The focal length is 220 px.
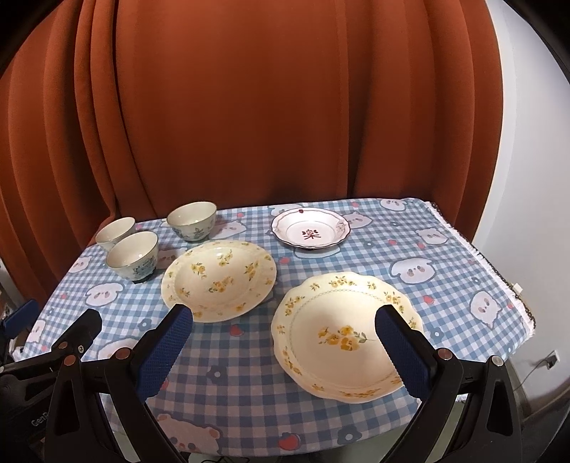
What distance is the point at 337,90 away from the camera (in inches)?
17.53

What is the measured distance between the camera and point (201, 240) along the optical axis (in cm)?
51.4

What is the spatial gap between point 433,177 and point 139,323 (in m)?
0.92

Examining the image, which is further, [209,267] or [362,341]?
[209,267]

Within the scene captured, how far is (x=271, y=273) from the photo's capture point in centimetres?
36.2

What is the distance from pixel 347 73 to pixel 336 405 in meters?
0.67

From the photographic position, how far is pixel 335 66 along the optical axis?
402 mm

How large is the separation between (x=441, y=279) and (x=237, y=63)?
0.68m

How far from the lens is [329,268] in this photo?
416 mm

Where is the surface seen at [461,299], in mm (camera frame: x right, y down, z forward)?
(353, 109, 317)

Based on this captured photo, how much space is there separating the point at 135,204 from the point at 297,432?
2.294 ft

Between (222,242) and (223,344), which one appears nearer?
(223,344)

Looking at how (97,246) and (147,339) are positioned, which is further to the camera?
(97,246)

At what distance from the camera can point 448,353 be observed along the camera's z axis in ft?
0.19

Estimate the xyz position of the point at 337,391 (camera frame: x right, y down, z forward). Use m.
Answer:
(0.061, 0.166, 0.202)

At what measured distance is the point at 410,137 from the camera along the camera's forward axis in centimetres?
54.7

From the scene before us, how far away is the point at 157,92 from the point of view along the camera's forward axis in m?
0.39

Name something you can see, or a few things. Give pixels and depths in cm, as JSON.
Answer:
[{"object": "cream round plate", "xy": [219, 278], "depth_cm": 39.3}, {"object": "scalloped cream plate", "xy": [344, 333], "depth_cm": 29.0}, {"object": "small white dish", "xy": [309, 232], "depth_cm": 51.7}, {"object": "blue checked cloth", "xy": [445, 256], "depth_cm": 42.8}]
